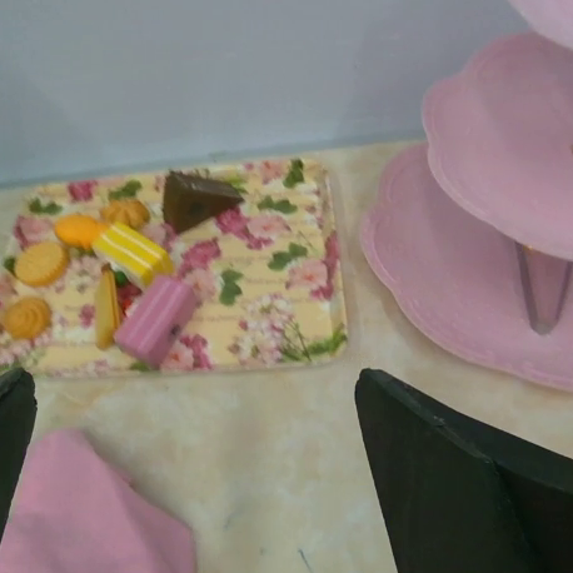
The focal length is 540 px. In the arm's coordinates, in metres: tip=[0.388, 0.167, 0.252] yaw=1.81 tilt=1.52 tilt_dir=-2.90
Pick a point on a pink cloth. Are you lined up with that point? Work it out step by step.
Pink cloth: pixel (93, 547)
Going straight down, the gripper lands at: (267, 564)
Error right in the picture ≈ -0.104 m
Error up in the picture ≈ 0.008 m
Picture right, in the arm's axes = (cos(yaw), sin(yaw)) = (cos(1.81), sin(1.81)) = (-0.237, 0.972)
Picture up, in the arm's axes = (-sin(yaw), cos(yaw)) = (-0.972, -0.237)
Move = error right × picture right + error up × picture up = -0.104 × (-0.237, 0.972) + 0.008 × (-0.972, -0.237) = (0.017, -0.103) m
Goal = tip + move = (0.388, 0.167) + (0.017, -0.103) = (0.405, 0.064) m
Distance to move = √(0.017² + (-0.103)²) = 0.104 m
Lined up (within 0.02 m)? 0.104 ≥ 0.02, so no
